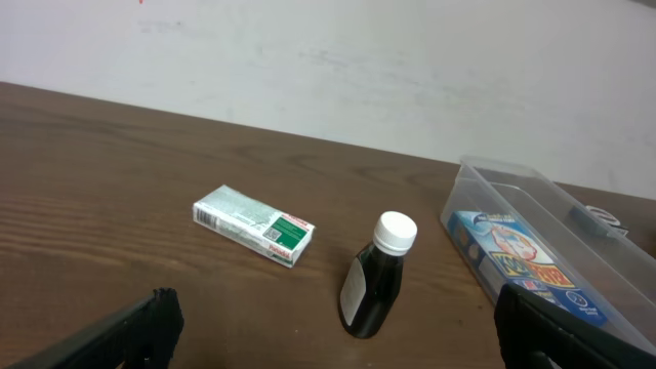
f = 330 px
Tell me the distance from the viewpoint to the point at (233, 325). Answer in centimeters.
27.1

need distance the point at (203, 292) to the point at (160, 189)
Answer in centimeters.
16.6

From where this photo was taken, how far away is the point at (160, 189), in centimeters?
39.6

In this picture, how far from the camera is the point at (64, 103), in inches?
20.2

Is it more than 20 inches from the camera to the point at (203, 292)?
no

